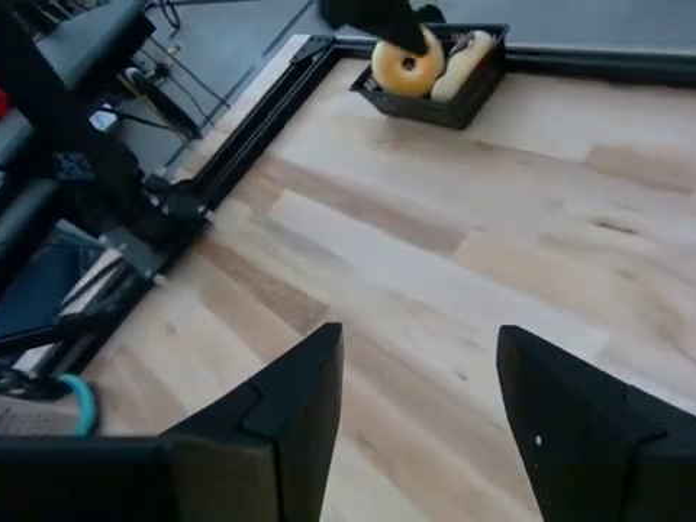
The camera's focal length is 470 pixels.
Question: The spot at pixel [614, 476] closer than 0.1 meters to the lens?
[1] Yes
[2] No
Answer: 1

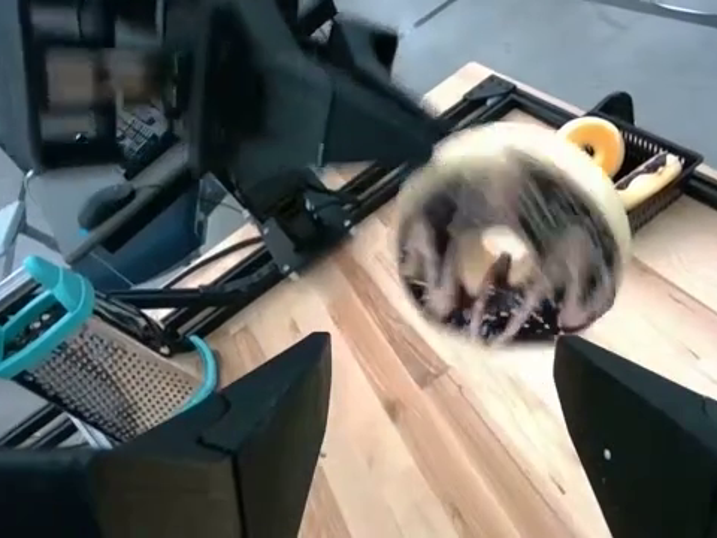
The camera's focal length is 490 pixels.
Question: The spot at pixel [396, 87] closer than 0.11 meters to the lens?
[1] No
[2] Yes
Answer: 1

